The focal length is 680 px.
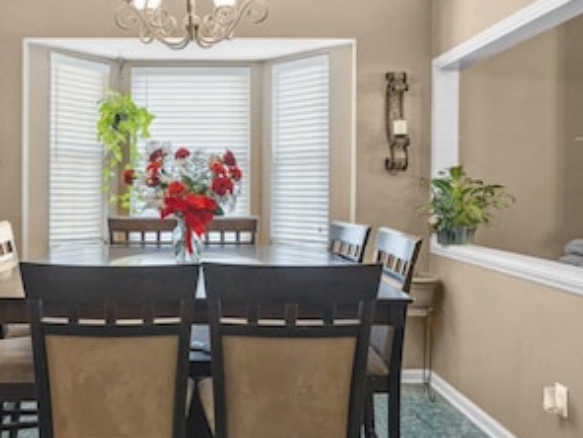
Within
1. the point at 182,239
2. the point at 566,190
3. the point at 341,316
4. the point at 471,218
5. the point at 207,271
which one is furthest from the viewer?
the point at 566,190

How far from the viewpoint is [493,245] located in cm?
482

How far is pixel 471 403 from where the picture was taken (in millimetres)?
3882

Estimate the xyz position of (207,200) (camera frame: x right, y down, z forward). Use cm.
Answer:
(-34, -8, 272)

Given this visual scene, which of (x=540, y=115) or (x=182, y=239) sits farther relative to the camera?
(x=540, y=115)

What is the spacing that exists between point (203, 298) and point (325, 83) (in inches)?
112

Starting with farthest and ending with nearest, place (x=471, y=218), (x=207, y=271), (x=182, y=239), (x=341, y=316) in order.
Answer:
(x=471, y=218), (x=182, y=239), (x=341, y=316), (x=207, y=271)

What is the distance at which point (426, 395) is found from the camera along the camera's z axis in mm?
4272

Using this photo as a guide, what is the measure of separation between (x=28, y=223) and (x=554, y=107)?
3525 millimetres

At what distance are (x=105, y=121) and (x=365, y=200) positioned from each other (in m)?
1.82

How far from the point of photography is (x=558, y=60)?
4.74 m

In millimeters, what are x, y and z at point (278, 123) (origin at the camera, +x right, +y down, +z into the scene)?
(-104, -694, 4955)

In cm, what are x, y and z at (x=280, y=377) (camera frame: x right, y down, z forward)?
(-3, 42, 183)

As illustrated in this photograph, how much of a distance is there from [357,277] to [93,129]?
341 centimetres

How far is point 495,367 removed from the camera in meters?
3.60

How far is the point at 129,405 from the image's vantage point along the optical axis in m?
1.80

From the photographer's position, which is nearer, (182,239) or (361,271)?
(361,271)

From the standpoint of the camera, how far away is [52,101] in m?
4.41

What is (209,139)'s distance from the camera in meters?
4.95

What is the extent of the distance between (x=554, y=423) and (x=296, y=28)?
269 cm

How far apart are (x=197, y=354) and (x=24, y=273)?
744 millimetres

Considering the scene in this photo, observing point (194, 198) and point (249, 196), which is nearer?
point (194, 198)

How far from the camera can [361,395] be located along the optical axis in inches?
74.0
